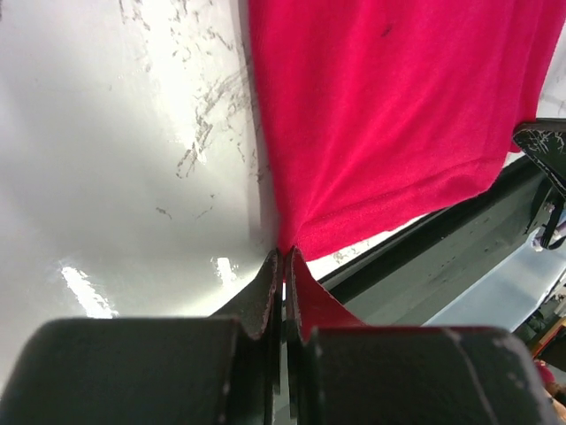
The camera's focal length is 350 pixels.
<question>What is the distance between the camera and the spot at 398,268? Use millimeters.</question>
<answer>236 millimetres.</answer>
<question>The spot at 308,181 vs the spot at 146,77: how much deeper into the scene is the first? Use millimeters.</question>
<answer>45 millimetres behind.</answer>
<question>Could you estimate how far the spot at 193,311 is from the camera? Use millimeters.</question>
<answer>Looks like 141 millimetres.</answer>
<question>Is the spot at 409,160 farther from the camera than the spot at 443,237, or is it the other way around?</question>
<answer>The spot at 443,237 is deeper.</answer>
